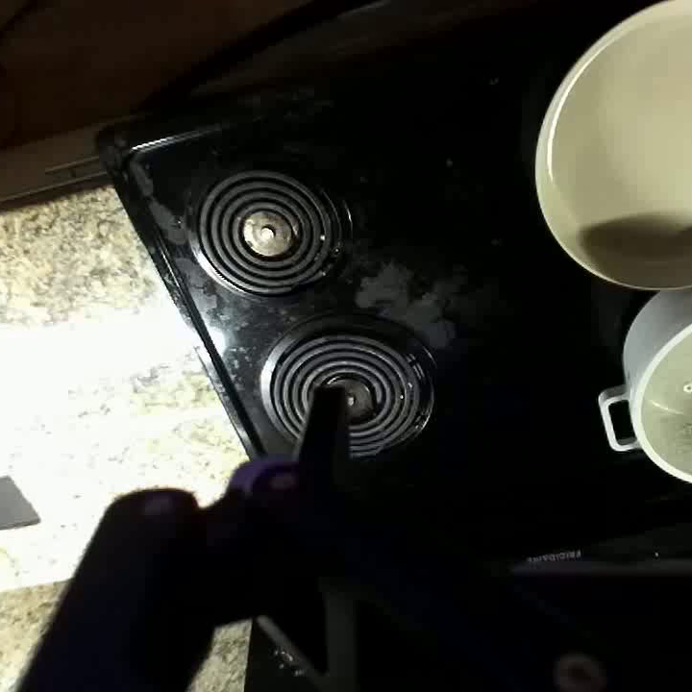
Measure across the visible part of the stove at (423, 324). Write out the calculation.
True size ≈ 58.8 cm
Edge pixels: (337, 76), (503, 555)
Apparent size = √((503 − 337)² + (555 − 76)²) = 507 px
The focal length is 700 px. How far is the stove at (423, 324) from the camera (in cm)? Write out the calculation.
Depth = focal length × true size ÷ apparent size = 700 × 58.8 ÷ 507 = 81.2 cm
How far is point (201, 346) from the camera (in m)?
0.884
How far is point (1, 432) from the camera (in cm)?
103.3
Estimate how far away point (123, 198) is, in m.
0.786
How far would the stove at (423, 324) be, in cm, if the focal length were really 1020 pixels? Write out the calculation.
Depth = focal length × true size ÷ apparent size = 1020 × 58.8 ÷ 507 = 118.3 cm
